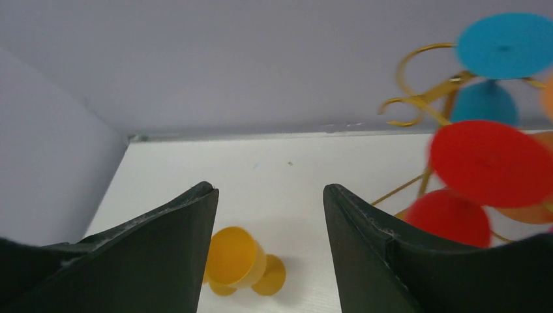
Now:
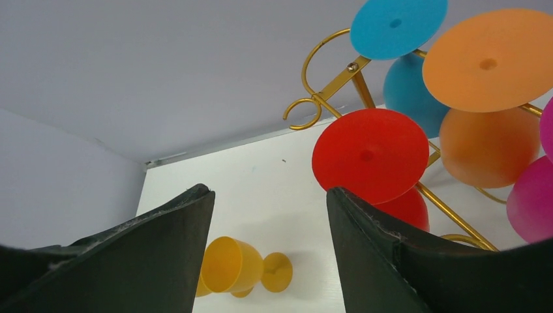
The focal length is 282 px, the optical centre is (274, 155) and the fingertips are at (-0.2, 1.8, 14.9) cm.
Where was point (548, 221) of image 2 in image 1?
out of view
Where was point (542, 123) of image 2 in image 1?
out of view
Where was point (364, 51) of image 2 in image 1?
[471, 67]
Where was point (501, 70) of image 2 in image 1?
out of view
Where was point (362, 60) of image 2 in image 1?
[467, 75]
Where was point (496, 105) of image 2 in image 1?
out of view
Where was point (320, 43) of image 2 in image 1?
[418, 50]
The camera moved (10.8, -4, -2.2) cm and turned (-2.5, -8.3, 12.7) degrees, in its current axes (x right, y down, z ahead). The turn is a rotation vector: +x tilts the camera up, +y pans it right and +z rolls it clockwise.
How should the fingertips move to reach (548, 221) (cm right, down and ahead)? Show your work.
Same point in image 1: out of view, so can't triangulate
Estimated depth ~ 21.0 cm
Right of the camera ~ 20.6 cm
Down from the camera ~ 5.0 cm
Offset = (right, down, depth) - fingertips = (20.6, 5.0, 21.0) - (-0.2, 1.8, 14.9) = (20.8, 3.2, 6.1) cm
If I closed now, would that point be between the fingertips? no
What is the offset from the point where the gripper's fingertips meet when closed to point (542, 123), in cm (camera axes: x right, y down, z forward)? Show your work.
Same point in image 1: out of view, so can't triangulate
Estimated depth ~ 14.6 cm
Right of the camera ~ 14.1 cm
Down from the camera ~ -1.7 cm
Offset = (right, down, depth) - fingertips = (14.1, -1.7, 14.6) - (-0.2, 1.8, 14.9) = (14.3, -3.5, -0.3) cm
If I closed now, would that point be between the fingertips? no
